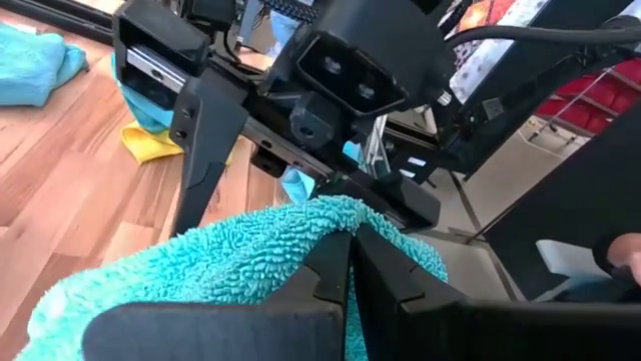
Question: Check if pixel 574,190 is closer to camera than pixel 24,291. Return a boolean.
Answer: False

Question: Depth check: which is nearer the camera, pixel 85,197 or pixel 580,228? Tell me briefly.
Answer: Should be pixel 85,197.

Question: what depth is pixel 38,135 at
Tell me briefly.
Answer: Depth: 15 in.

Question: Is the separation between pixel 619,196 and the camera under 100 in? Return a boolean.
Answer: True

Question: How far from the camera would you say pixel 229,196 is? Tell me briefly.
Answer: 18 in.

